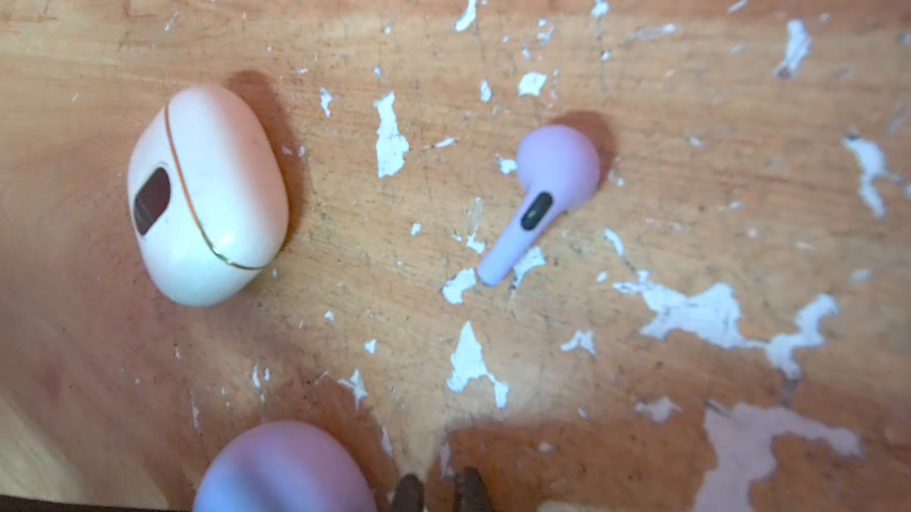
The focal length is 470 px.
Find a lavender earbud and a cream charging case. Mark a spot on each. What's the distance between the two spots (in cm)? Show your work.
Lavender earbud: pixel (556, 155), depth ≈ 8.4 cm
Cream charging case: pixel (205, 184), depth ≈ 11.4 cm
Gap in the image plane ≈ 7.8 cm
Depth gap = 11.4 - 8.4 = 3.0 cm
Total distance = √(gap in the image plane² + depth gap²) = √(7.8² + 3.0²) = 8.4 cm
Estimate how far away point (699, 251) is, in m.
0.083
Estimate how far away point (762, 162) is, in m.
0.079
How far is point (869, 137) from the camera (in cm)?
7.3
